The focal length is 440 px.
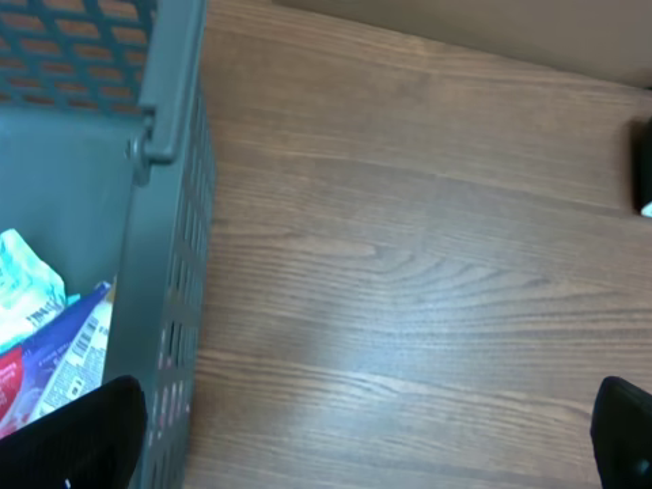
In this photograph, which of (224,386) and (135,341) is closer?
(135,341)

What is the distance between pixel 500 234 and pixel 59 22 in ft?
1.37

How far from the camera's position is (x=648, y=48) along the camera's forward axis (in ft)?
1.48

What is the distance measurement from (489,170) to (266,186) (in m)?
0.24

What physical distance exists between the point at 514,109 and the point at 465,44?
9.5 centimetres

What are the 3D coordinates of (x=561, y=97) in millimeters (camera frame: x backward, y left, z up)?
(-494, -276, 172)

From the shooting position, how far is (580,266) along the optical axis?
1.474ft

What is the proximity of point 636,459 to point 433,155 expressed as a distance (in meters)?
0.42

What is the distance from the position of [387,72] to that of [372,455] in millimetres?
395

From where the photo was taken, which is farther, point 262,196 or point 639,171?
point 639,171

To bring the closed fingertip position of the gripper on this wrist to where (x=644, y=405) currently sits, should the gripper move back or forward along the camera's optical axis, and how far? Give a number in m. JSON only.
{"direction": "back", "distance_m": 0.024}

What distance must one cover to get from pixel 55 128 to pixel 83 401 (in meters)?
0.41

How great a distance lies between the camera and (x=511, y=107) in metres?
0.49

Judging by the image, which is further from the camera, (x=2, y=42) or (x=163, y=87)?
(x=2, y=42)

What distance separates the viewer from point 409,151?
18.39 inches

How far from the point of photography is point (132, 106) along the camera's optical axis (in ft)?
1.31

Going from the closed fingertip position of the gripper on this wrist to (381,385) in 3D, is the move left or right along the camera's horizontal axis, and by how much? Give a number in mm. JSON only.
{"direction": "right", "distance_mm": 46}

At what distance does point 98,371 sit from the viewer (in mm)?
287

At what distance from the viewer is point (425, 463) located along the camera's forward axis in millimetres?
399

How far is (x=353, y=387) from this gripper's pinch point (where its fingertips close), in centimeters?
33.2

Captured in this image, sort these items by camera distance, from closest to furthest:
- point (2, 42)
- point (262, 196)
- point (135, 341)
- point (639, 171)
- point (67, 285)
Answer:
point (135, 341) < point (2, 42) < point (67, 285) < point (262, 196) < point (639, 171)

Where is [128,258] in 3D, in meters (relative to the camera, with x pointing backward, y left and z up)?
(-0.153, 0.066, -0.005)

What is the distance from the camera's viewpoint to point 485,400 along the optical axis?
41.4 centimetres

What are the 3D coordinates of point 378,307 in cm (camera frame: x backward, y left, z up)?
(-42.8, -5.1, -6.2)

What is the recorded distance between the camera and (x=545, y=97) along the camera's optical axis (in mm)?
493

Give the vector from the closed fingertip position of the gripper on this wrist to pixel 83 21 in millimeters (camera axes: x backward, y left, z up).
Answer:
(-210, 168, 183)

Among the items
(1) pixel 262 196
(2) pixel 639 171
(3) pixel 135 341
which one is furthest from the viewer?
(2) pixel 639 171
